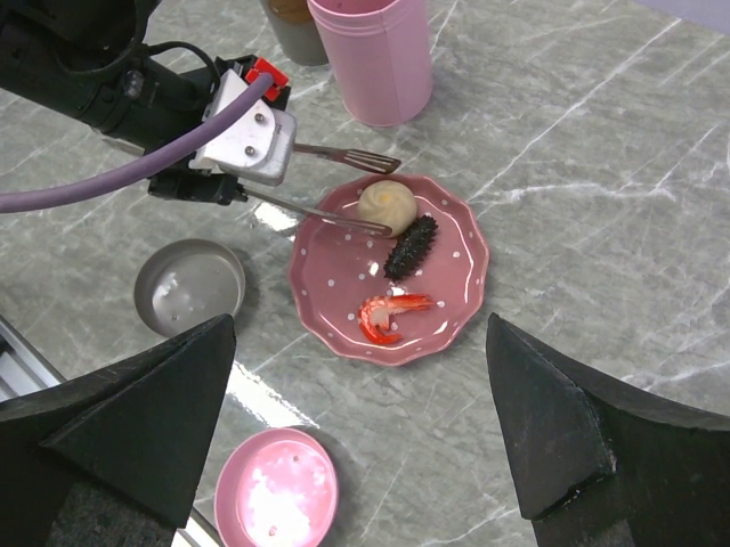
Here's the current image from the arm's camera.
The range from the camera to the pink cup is 15.1 inches.
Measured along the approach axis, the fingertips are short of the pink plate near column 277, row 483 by 1.2 inches.
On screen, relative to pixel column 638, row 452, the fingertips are higher.
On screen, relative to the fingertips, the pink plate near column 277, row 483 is lower.
